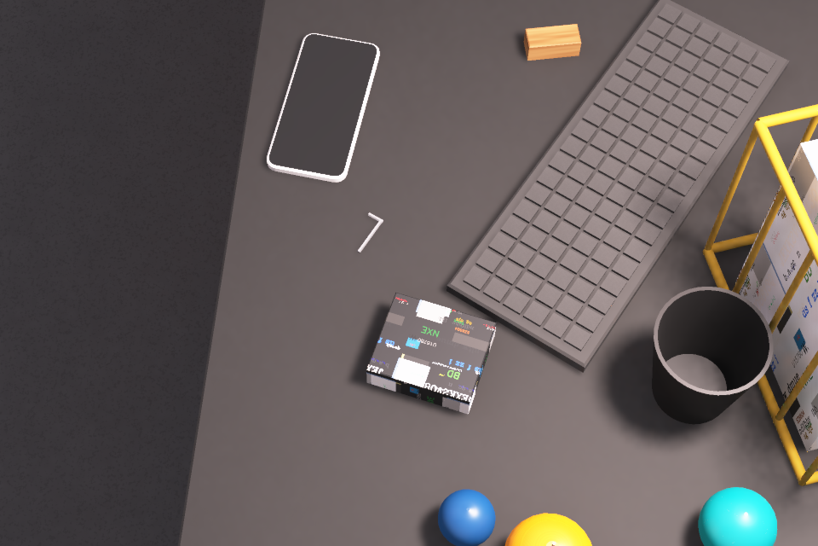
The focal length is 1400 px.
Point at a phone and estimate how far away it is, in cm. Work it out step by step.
Location: (323, 107)
Edges: (286, 96), (361, 117)
Apparent size = sqrt((361 - 286)^2 + (117 - 96)^2) = 78 px
True size: about 7.0 cm
Depth = focal length * true size / apparent size = 1400 * 7.0 / 78 = 125.6 cm
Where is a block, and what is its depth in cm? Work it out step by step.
Location: (552, 42)
Edges: (524, 45), (579, 39)
Apparent size = sqrt((579 - 524)^2 + (45 - 39)^2) = 55 px
True size: about 4.9 cm
Depth = focal length * true size / apparent size = 1400 * 4.9 / 55 = 124.7 cm
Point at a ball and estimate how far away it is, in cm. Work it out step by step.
Location: (737, 519)
Edges: (699, 516), (774, 516)
Apparent size = 774 - 699 = 75 px
True size: about 5.3 cm
Depth = focal length * true size / apparent size = 1400 * 5.3 / 75 = 98.9 cm
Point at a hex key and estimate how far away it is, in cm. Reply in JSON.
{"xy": [372, 231], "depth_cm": 117.4}
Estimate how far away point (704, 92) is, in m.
1.227
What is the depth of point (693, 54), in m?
1.244
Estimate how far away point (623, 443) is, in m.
1.091
